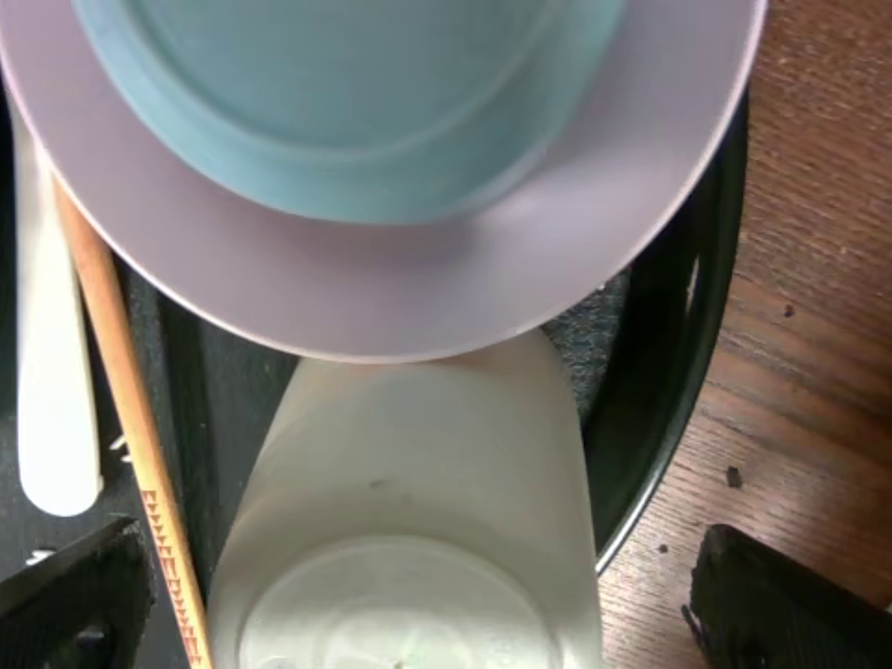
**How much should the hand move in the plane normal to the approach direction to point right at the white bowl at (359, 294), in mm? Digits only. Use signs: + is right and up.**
(-12, 28)

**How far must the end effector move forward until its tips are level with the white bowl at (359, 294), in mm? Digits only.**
39

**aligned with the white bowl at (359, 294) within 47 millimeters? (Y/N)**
Y

